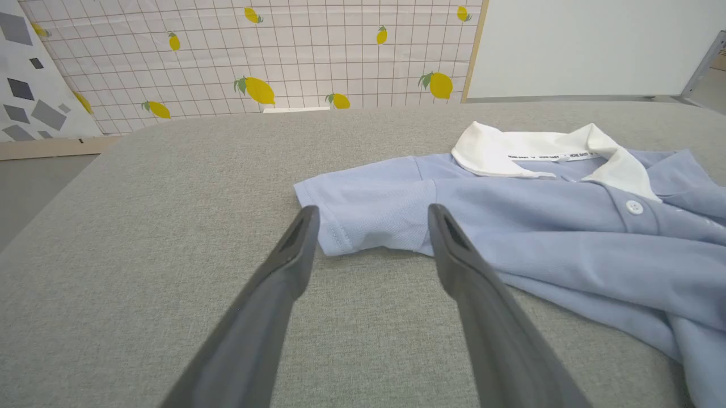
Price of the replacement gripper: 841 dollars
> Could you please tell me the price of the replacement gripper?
The replacement gripper is priced at 841 dollars.
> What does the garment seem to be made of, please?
It seems to be made of soft woven fabric.
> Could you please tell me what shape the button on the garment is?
The button is round.
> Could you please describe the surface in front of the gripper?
It is a flat, greyish tabletop with a finely speckled or textured look.
> From where this photo was taken, how far away is the plain white panel near x=584, y=45? Answer in cm.
102.8
